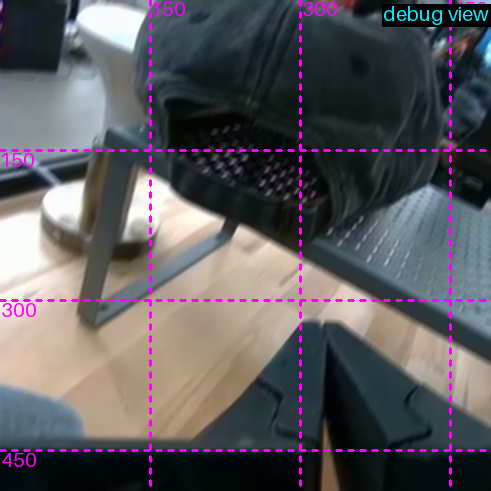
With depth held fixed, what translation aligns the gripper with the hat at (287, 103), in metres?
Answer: 0.005 meters left / 0.052 meters up
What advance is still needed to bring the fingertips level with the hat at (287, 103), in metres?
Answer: 0.147 meters
